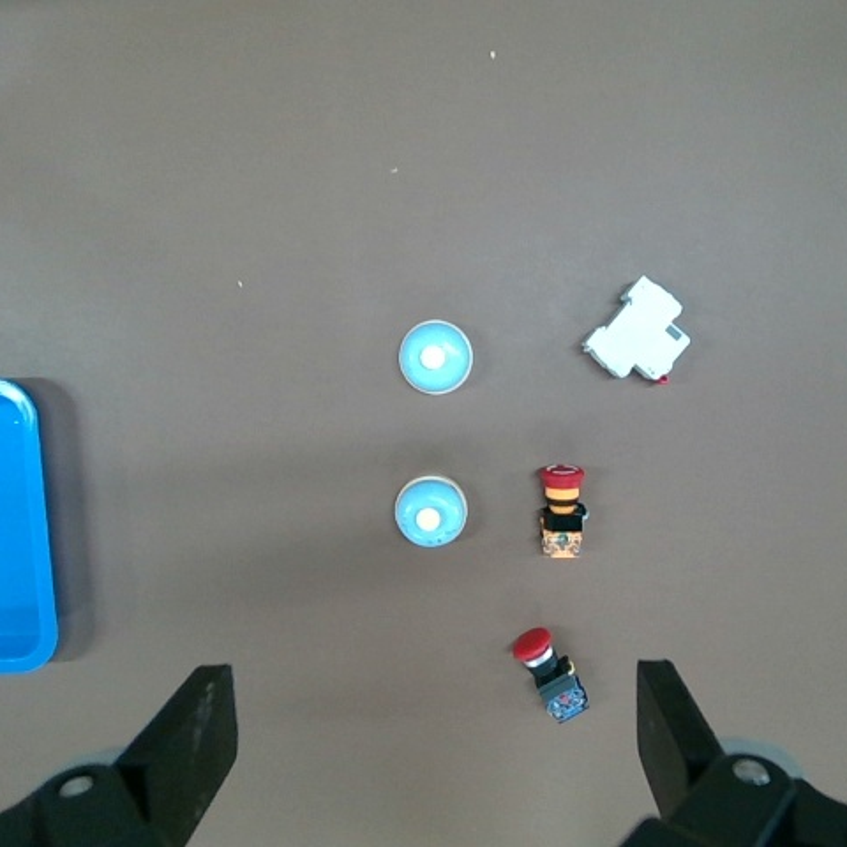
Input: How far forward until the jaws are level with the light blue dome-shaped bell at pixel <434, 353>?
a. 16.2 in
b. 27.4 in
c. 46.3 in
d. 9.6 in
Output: a
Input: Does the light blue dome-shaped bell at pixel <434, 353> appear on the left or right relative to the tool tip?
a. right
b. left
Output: b
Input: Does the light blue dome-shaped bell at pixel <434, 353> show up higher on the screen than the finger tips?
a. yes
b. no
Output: a
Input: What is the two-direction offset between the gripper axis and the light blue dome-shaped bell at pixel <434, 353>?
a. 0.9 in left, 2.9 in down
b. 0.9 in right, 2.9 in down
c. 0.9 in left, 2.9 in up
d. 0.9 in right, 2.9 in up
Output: c
